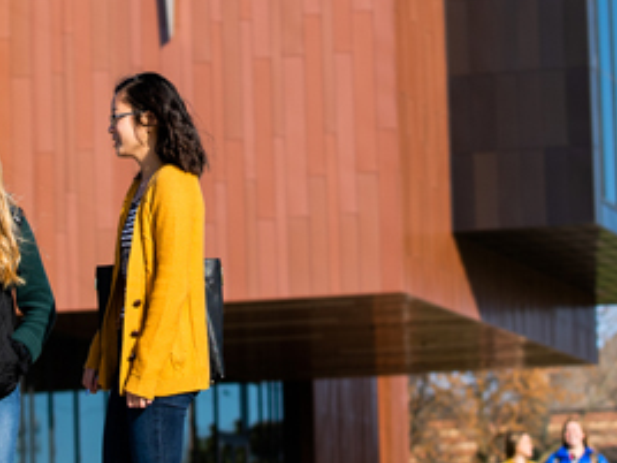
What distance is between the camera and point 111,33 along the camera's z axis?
2872cm

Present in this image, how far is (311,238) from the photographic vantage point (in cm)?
2827

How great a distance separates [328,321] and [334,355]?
5286 mm

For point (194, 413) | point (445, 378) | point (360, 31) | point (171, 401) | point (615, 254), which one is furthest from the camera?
point (445, 378)

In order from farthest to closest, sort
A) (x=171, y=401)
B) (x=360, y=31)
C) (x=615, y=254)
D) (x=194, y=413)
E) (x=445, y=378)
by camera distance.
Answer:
1. (x=445, y=378)
2. (x=194, y=413)
3. (x=615, y=254)
4. (x=360, y=31)
5. (x=171, y=401)

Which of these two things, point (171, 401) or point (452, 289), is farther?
point (452, 289)

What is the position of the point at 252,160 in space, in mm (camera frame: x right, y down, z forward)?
(-779, -987, 28358)

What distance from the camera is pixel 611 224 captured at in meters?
30.8

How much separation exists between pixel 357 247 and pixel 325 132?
5.38ft

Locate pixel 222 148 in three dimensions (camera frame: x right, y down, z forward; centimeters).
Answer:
(-120, -115, 2841)

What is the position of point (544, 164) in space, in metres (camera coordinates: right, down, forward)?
(3.40, -0.97, 29.96)

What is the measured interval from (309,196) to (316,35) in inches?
87.7

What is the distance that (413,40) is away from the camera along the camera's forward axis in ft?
94.8

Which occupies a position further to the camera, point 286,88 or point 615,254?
point 615,254

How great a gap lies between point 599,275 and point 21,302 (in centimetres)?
2878

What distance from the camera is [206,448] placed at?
39.2 metres

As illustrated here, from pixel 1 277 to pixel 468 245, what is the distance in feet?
78.3

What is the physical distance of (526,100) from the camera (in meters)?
30.1

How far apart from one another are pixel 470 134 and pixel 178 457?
22886 mm

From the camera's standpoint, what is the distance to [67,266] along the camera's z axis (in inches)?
1122

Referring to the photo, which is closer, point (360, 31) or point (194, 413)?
point (360, 31)

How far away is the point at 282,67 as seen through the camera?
2837 centimetres

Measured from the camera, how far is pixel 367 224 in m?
28.1
